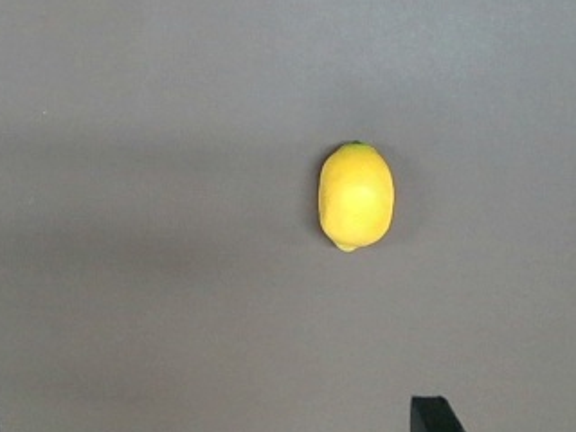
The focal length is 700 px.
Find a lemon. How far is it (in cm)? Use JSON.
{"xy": [357, 186], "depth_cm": 55.6}
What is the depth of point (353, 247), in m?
0.575
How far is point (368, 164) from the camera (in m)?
0.564
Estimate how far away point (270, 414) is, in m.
0.647
